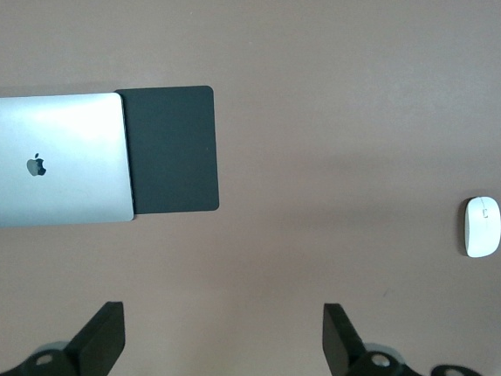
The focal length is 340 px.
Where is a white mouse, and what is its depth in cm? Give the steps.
Location: (483, 219)
Edges: (483, 197), (483, 256)
Size in pixels = 256 - 197 = 59 px
Actual size ≈ 11.1 cm
Distance = focal length · actual size / size in pixels = 340 · 11.1 / 59 = 64.0 cm
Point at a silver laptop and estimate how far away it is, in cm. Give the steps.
Location: (44, 158)
Edges: (42, 96), (48, 223)
Size in pixels = √((48 - 42)² + (223 - 96)²) = 127 px
Actual size ≈ 21.0 cm
Distance = focal length · actual size / size in pixels = 340 · 21.0 / 127 = 56.2 cm
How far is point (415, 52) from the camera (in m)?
0.550
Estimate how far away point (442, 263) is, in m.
0.627
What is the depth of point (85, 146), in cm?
54.6
